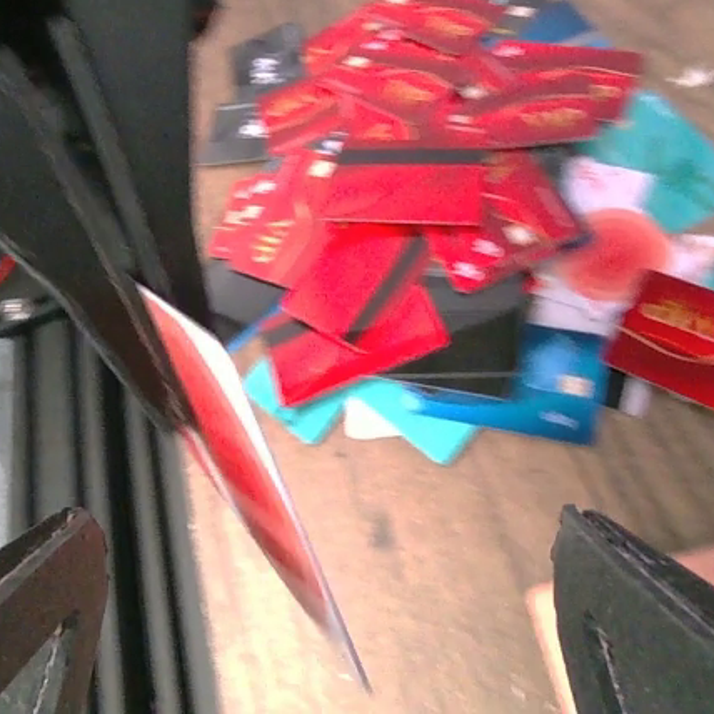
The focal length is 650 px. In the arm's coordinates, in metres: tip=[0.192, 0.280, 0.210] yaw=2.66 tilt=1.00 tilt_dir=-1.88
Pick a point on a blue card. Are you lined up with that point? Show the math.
Blue card: pixel (698, 184)
Going straight down, the gripper lands at: (453, 645)
Gap right in the image ≈ 0.142 m
Gap up in the image ≈ 0.203 m
Image right, in the arm's axes = (cos(yaw), sin(yaw)) = (cos(2.66), sin(2.66)) = (-0.886, 0.463)
Image up, in the arm's axes = (-sin(yaw), cos(yaw)) = (-0.463, -0.886)
Move = gap right · image right + gap up · image up = 0.142 · (-0.886, 0.463) + 0.203 · (-0.463, -0.886) = (-0.220, -0.114) m
Goal = tip + move = (0.192, 0.280) + (-0.220, -0.114) = (-0.028, 0.166) m
Distance to move = √((-0.220)² + (-0.114)²) = 0.248 m
Lined up (within 0.02 m)? 0.248 ≥ 0.02, so no
